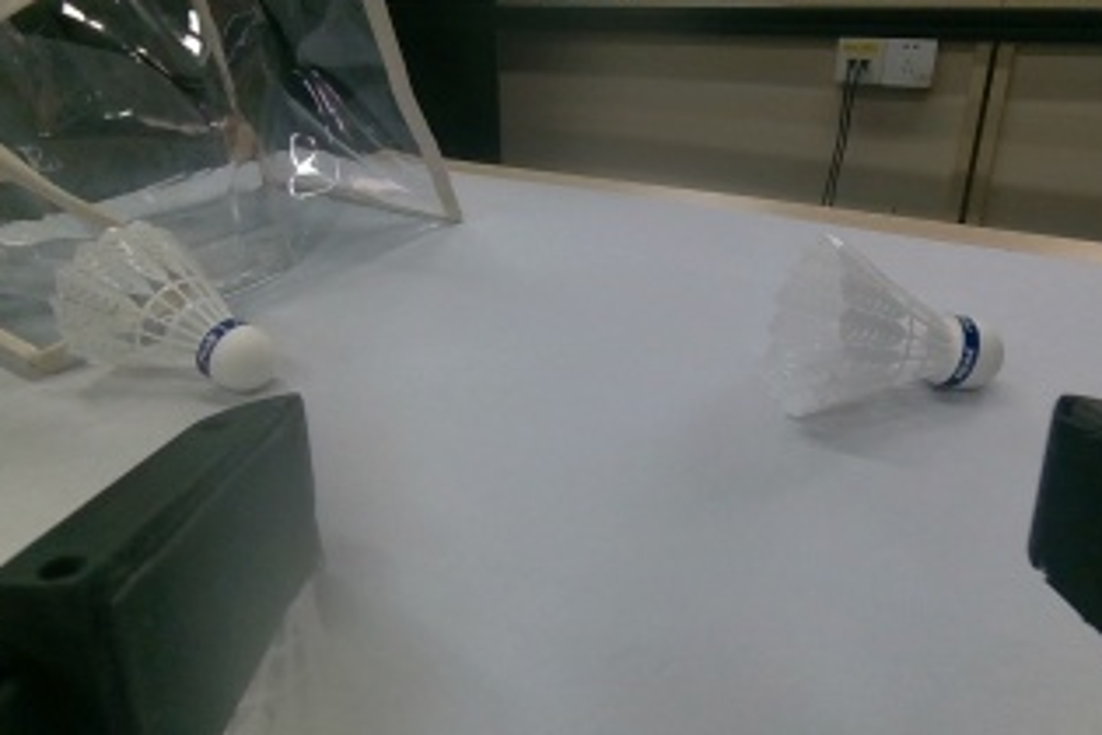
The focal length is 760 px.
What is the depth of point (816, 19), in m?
1.405
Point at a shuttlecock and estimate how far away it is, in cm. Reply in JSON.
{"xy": [145, 313], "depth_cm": 29.1}
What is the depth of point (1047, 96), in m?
1.268
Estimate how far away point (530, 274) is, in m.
0.397
